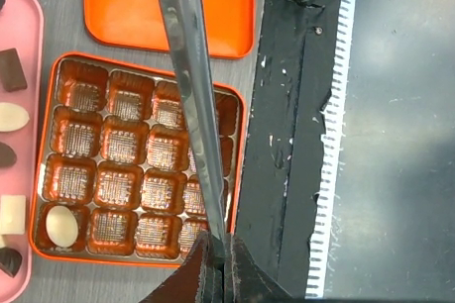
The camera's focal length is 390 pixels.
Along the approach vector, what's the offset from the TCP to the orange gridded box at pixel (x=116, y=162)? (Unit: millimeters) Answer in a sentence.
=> To be level with the orange gridded box at pixel (x=116, y=162), the gripper must still advance 194 mm.
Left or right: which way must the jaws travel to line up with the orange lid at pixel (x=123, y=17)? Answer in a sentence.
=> To reach the orange lid at pixel (x=123, y=17), the hand has to go left.
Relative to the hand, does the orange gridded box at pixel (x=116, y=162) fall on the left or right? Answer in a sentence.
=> With the gripper as reference, the orange gridded box at pixel (x=116, y=162) sits to the left.
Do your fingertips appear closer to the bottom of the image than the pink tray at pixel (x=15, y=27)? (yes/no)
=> Yes.
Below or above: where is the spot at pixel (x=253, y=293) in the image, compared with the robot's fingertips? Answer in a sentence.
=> In the image, the spot at pixel (x=253, y=293) is below the robot's fingertips.
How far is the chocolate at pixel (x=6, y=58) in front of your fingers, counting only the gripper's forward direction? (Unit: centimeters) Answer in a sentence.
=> In the pointing direction, the distance still to close between the jaws and the chocolate at pixel (x=6, y=58) is 24.3 cm.
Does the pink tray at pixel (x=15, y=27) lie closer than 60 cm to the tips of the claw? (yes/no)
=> Yes
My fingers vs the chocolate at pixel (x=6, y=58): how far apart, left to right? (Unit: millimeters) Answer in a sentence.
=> Taken left-right from the claw, the chocolate at pixel (x=6, y=58) is located 200 mm to the left.
